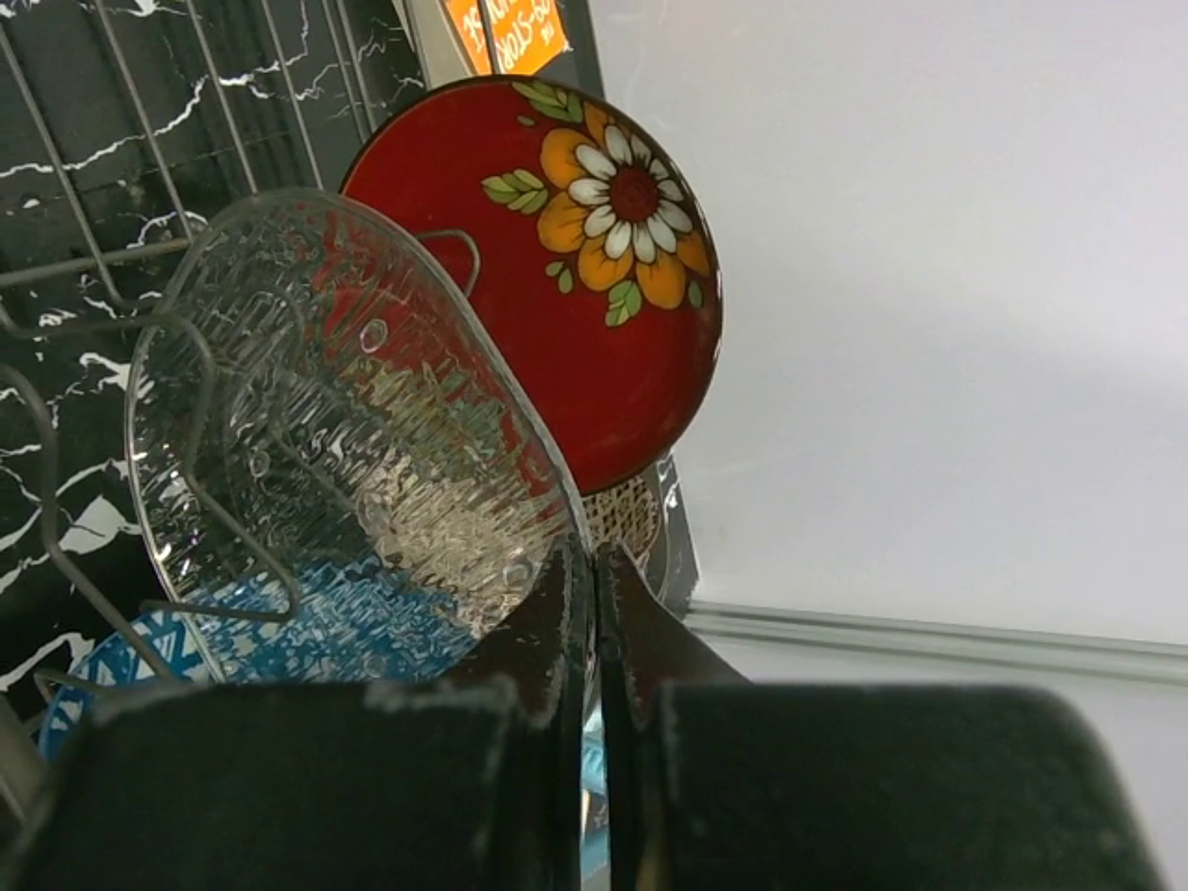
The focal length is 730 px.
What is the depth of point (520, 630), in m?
0.092
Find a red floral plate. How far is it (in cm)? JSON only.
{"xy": [596, 297], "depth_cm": 27.4}
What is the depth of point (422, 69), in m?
0.357
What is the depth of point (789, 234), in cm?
54.2
